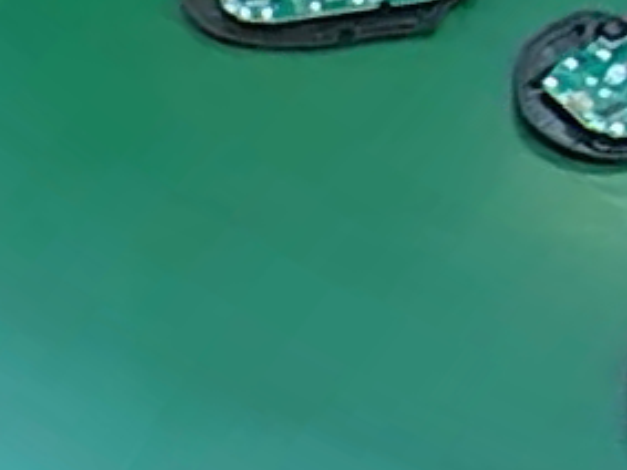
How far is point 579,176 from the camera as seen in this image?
0.446 m

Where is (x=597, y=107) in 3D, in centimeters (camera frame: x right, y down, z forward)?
(10.0, -4.5, 45.7)

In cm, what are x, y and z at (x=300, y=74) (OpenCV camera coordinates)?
(-0.5, -6.1, 48.1)

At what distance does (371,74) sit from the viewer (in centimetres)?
48.3

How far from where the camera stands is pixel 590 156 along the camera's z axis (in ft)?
1.488

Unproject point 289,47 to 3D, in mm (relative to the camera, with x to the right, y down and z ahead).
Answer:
(-10, -72, 491)

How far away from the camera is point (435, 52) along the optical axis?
49.5 cm

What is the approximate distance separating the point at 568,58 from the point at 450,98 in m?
0.046

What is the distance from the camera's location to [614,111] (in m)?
0.456

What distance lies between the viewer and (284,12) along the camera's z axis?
1.633 ft

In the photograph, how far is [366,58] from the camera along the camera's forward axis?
0.491 metres

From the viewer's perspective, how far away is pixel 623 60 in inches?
18.54

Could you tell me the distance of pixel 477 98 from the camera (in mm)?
472

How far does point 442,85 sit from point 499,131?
3.2 centimetres
